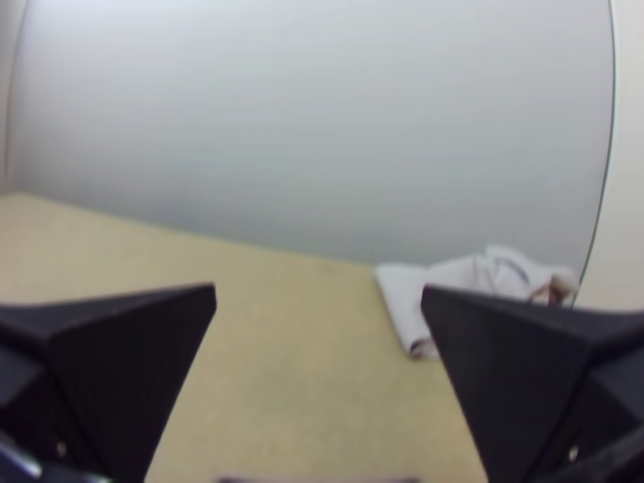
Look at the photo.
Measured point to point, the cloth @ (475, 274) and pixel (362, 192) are 30.7 cm apart.
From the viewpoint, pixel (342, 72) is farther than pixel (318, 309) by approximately 18.6 cm.
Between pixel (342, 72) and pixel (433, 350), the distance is 52.6 cm.
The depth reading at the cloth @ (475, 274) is 41.7 cm.
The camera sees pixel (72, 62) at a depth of 65.4 cm.
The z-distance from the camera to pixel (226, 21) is 58.4 cm.
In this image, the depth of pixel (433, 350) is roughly 33.1 cm.
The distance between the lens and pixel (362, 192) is 65.5 cm.
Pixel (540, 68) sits 52.2 cm from the camera.
